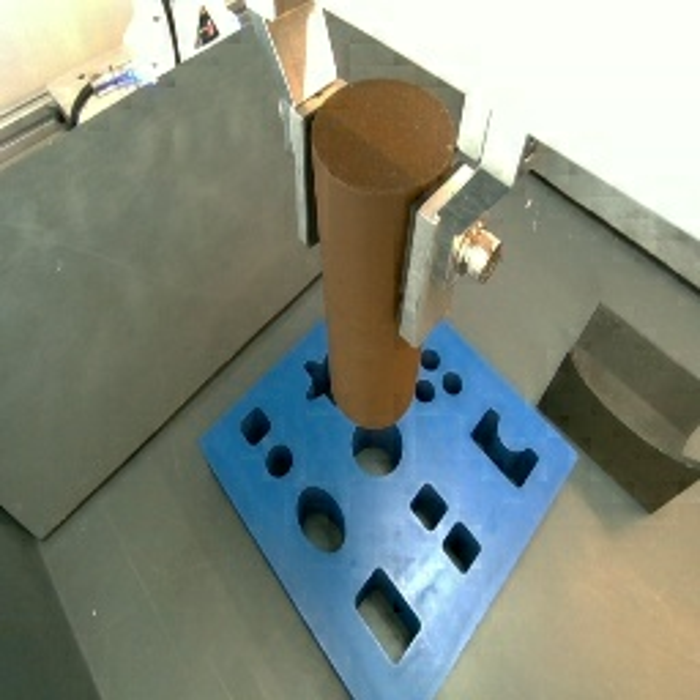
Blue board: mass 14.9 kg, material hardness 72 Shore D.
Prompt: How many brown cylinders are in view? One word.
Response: One

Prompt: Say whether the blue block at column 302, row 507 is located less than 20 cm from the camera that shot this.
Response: No

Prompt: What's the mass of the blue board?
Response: 14.9 kg

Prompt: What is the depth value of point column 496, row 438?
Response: 37 cm

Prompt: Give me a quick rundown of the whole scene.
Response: A gripper is holding a brown cylinder above a blue board with variously shaped cutouts. The board sits on a grey surface with grey panels around it. A dark block with a curved cutout lies off to the right.

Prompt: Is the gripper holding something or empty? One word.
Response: Holding

